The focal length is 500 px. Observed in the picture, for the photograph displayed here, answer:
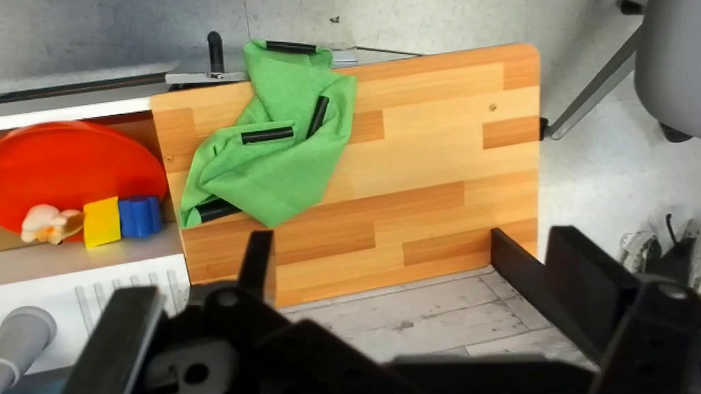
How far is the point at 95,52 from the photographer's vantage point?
0.928 metres

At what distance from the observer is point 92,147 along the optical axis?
499mm

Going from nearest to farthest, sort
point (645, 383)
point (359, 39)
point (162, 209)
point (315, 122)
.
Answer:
point (645, 383) < point (315, 122) < point (162, 209) < point (359, 39)

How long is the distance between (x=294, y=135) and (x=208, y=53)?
591 millimetres

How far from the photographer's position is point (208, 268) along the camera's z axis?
20.22 inches

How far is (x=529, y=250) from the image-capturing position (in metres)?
0.564

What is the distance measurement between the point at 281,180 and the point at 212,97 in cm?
10.5

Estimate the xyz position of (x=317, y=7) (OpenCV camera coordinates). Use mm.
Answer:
(-66, -374, 981)

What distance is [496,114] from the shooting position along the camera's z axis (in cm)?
51.5

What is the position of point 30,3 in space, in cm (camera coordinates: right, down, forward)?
(-58.0, -35.1, 88.2)

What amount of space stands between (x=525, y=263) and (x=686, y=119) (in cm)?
34.8

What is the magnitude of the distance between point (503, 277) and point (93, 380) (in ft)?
1.645

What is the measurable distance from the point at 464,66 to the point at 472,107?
41 mm

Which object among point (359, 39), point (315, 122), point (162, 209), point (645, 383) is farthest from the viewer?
point (359, 39)

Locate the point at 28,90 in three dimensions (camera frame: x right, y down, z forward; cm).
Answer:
(-61.1, -20.2, 92.4)

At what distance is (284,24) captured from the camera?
979 millimetres

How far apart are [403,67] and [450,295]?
0.776 feet

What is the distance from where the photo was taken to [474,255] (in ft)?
1.836

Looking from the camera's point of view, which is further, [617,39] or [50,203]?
[617,39]

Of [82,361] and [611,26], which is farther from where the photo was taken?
[611,26]

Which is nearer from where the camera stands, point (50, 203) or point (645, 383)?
point (645, 383)

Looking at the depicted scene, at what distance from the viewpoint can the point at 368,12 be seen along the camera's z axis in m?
1.004

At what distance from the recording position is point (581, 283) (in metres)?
0.144
